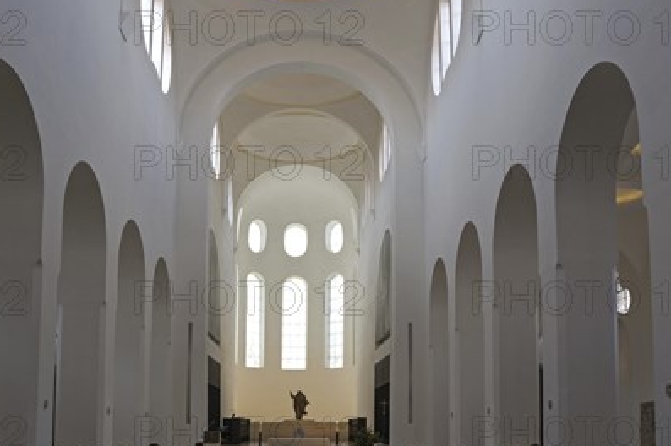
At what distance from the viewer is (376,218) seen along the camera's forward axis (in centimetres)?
3173

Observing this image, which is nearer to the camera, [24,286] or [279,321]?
[24,286]

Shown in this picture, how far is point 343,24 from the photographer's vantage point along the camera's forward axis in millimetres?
23775

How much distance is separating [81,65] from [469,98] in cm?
713

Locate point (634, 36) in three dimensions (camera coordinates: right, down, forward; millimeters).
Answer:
(2792, -1745, 10008)

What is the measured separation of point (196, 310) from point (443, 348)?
5.80 m

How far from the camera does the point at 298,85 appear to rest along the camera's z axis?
97.8 ft

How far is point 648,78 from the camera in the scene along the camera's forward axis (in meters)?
9.71

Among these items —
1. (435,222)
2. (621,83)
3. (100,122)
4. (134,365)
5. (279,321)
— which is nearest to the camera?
(621,83)

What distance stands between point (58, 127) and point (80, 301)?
12.6 ft

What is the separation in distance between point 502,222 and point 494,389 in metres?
2.50

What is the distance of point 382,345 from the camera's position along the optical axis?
92.1 ft

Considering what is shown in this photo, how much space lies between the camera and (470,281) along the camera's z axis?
19298 millimetres

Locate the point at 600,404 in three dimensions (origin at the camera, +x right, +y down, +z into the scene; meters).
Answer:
(3.05, 2.09, 12.38)

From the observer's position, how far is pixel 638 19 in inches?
391

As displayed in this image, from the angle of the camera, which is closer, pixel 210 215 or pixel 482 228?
pixel 482 228

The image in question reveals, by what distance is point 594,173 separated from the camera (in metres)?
12.6

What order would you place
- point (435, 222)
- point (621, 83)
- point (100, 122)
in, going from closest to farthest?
point (621, 83) → point (100, 122) → point (435, 222)

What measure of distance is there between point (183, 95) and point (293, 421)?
52.4 feet

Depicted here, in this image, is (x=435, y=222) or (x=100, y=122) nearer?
(x=100, y=122)

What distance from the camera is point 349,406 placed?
40.1 metres

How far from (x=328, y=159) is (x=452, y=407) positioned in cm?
1799

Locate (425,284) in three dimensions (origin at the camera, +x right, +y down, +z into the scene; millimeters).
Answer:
(1995, 1375, 23822)
